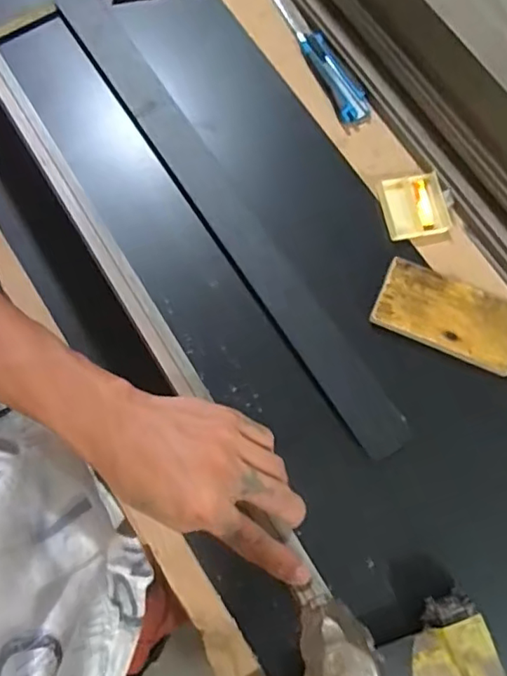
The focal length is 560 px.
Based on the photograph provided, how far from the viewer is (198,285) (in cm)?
61.9

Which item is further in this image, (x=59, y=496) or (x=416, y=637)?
(x=416, y=637)

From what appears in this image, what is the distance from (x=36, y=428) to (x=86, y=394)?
0.465ft

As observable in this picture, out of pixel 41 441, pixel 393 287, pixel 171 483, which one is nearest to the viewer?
pixel 171 483

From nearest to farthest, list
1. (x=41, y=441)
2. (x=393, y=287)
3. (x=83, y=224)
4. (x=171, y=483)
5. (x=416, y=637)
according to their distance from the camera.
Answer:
1. (x=171, y=483)
2. (x=83, y=224)
3. (x=41, y=441)
4. (x=416, y=637)
5. (x=393, y=287)

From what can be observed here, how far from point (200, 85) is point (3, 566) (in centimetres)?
54.9

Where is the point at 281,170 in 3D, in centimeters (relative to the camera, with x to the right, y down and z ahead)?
(3.3, -19.9, 65.9)

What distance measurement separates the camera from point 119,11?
2.178 feet

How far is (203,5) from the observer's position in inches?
25.94

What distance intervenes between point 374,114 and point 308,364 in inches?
12.18

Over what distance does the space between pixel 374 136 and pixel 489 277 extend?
0.210 meters

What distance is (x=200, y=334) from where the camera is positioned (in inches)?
23.88

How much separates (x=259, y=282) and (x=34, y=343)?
0.981ft

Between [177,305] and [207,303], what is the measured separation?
1.30 inches

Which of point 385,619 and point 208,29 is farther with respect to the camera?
point 208,29

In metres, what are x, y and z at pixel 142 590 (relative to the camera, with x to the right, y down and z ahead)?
(-0.107, 0.243, 0.548)

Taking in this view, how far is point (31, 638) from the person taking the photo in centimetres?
33.5

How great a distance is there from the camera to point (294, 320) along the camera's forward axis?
60.7 cm

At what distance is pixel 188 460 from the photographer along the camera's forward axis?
33.3cm

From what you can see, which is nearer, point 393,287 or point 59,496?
point 59,496

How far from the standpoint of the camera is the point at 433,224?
627mm

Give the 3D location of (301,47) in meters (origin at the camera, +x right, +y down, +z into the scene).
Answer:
(0.059, -0.354, 0.675)

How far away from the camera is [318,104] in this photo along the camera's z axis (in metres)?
0.657
